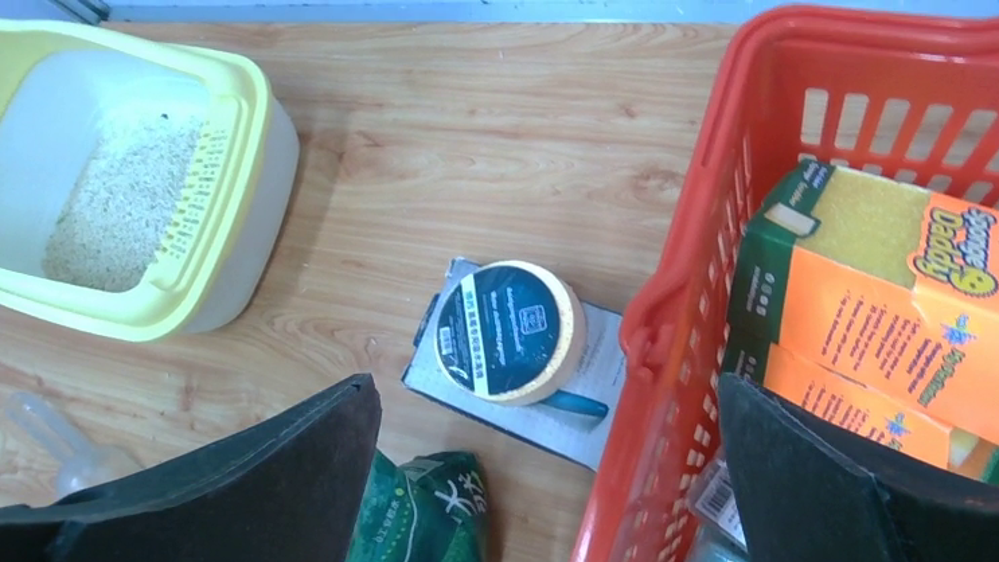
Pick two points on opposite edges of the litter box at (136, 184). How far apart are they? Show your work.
True span ≈ 27.2 cm
Edges: (130, 339), (143, 39)
Span in pixels = √((143 − 130)² + (339 − 39)²) = 300 px
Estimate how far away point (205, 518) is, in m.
0.076
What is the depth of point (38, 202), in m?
0.649
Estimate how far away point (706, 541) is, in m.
0.318
